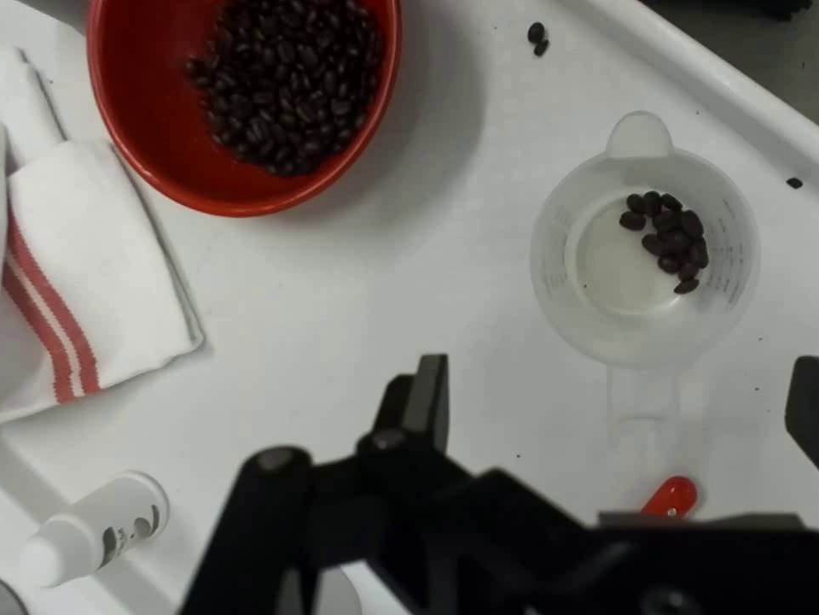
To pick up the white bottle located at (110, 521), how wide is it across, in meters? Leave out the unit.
0.038

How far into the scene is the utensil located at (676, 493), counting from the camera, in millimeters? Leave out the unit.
311

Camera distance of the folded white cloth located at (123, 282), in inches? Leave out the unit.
14.3

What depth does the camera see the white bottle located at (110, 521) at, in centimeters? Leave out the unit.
34.8

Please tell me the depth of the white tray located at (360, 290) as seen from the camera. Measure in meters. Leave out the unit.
0.346

